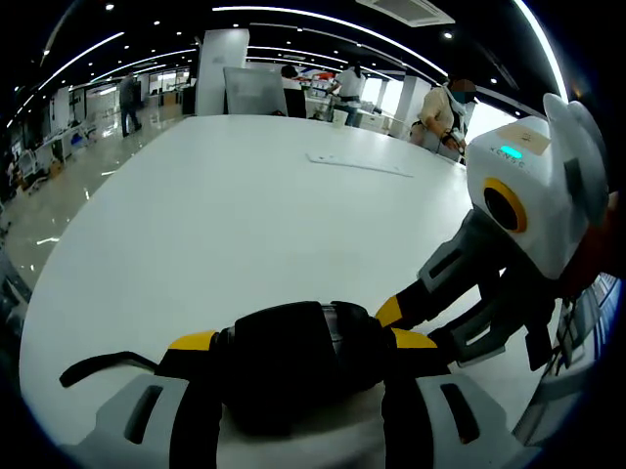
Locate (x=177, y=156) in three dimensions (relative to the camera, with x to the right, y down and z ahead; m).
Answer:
(-0.291, -0.185, 0.369)

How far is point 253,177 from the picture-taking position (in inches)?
13.23

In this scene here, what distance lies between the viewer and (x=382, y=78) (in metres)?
4.643

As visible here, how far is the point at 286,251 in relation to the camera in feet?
0.726

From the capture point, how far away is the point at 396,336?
8.9cm

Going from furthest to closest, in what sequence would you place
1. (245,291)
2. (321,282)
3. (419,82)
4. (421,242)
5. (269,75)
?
(419,82) → (269,75) → (421,242) → (321,282) → (245,291)

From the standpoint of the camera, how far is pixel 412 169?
600 mm

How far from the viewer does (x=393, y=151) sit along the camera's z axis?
0.735 metres

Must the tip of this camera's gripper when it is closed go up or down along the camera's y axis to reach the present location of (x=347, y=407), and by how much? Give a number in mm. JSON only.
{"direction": "down", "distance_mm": 63}

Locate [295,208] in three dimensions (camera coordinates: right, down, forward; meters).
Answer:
(-0.017, -0.043, 0.286)

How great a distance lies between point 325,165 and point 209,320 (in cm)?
39.1

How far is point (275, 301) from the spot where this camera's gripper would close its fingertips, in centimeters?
6.7

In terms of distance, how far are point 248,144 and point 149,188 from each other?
28.6 cm

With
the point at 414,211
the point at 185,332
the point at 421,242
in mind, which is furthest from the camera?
the point at 414,211

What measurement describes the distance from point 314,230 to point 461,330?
19.9 centimetres

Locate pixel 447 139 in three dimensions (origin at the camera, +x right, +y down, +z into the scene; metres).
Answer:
(0.930, -0.673, 1.037)

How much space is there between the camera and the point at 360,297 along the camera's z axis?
0.193 m

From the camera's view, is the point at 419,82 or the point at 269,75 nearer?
the point at 269,75

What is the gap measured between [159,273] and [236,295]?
8.4cm

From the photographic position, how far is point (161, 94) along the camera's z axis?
116.04 inches

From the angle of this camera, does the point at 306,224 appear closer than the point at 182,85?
Yes

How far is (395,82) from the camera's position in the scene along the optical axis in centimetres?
445.3

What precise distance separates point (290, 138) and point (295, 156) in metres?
0.174

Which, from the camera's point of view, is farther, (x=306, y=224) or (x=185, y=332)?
(x=306, y=224)

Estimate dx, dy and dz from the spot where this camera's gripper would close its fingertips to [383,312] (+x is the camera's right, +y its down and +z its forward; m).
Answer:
(0.052, -0.006, 0.023)

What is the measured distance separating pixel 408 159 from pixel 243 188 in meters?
0.667

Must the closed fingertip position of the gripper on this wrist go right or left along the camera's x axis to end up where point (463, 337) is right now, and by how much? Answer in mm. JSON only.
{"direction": "right", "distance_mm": 83}
